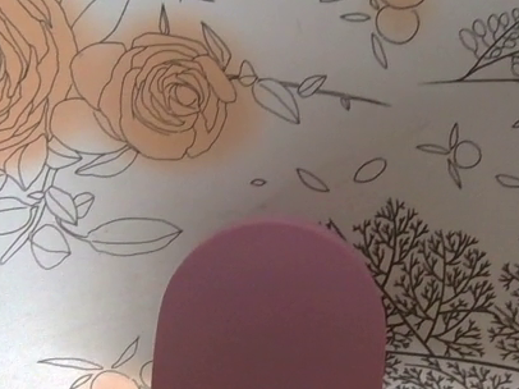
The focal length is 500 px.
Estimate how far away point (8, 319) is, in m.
0.11
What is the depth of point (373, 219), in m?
0.11
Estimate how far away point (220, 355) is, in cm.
8.6
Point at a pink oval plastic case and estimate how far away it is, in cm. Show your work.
Location: (267, 367)
Edge pixels: (154, 373), (381, 385)
Span in the image = √((381 - 154)² + (385 - 373)²) = 227 px
Actual span ≈ 4.0 cm
Depth = focal length · actual span / span in the image = 500 · 4.0 / 227 = 8.8 cm
